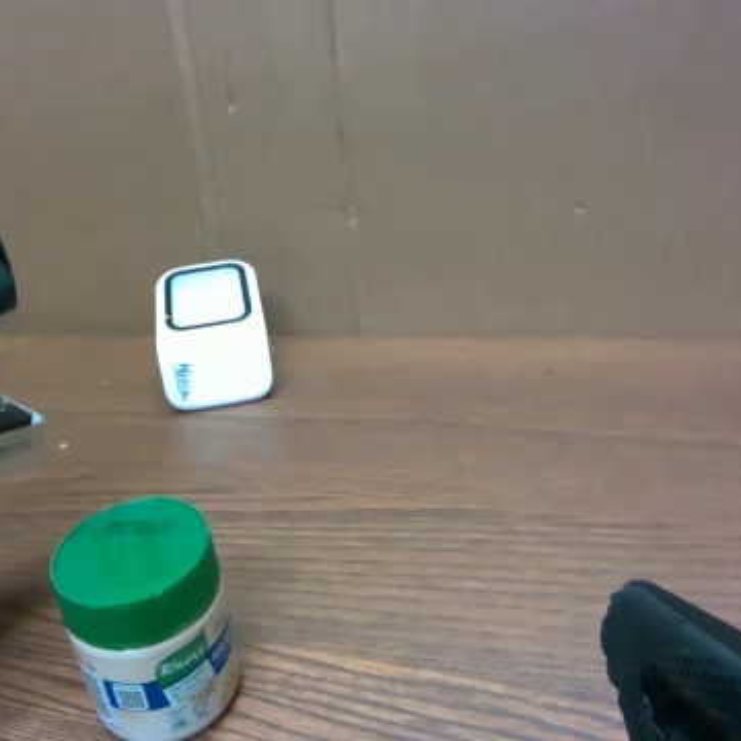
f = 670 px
**Question:** Alignment check: must the container @ column 136, row 567 move left or right in the picture to be in line with the fixed gripper?
**Answer:** right

**Question:** If the goal is clearance from the small code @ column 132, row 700, is the correct sideways move for the gripper right or left?
**Answer:** right

**Question:** For reaching the small code, does the container @ column 136, row 567 go up or down in the picture?
**Answer:** down

